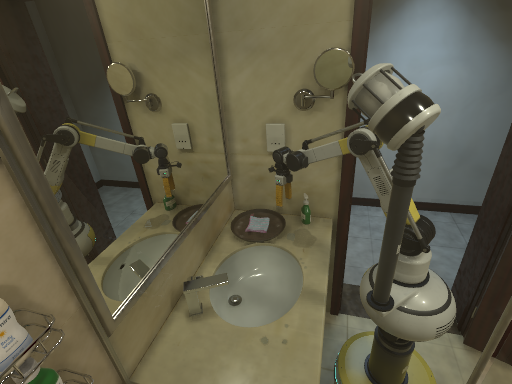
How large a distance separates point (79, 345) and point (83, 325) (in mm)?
49

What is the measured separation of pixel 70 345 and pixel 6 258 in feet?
0.970

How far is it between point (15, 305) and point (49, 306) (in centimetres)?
7.9

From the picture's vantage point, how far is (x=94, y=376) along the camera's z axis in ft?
2.579

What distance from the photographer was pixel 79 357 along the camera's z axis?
73.4 centimetres

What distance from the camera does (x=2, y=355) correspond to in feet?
1.563

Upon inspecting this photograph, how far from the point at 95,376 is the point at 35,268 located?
39.5cm

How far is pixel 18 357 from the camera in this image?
18.54 inches

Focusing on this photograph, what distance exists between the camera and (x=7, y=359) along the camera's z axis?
484mm

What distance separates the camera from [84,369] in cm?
75.2

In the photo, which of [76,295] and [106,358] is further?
[106,358]

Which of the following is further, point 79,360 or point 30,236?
point 79,360

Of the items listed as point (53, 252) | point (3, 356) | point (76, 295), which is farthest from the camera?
point (76, 295)

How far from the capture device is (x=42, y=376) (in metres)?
0.550

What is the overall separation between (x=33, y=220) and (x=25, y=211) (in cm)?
2.6

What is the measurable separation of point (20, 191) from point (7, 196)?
2.2 centimetres

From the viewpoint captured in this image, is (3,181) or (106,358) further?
(106,358)

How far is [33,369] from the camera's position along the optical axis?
497mm

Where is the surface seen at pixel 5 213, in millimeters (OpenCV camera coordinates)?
(-482, 41, 546)

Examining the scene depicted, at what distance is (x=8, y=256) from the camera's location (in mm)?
556

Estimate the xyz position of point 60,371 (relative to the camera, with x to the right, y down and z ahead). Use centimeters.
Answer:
(-45.5, 41.8, 66.0)

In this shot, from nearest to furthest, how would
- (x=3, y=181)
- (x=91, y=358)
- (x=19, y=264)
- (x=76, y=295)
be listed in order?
(x=3, y=181) < (x=19, y=264) < (x=76, y=295) < (x=91, y=358)

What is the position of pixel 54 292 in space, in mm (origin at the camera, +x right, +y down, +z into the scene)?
(-465, 232, 654)
